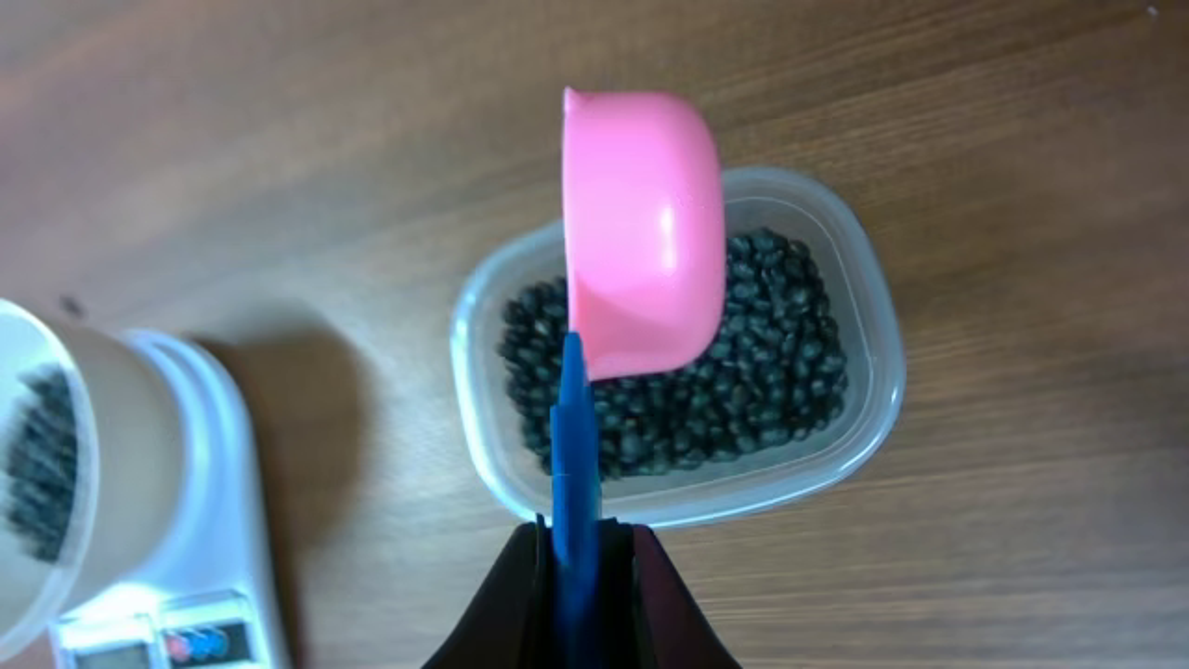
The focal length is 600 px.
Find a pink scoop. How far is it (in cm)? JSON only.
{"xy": [641, 186], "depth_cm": 12.6}
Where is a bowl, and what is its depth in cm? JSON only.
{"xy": [777, 201], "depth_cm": 21.9}
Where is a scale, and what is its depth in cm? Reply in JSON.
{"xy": [188, 614], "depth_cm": 33.3}
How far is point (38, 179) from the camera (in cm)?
44.2
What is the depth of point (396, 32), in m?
0.359
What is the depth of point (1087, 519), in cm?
23.5
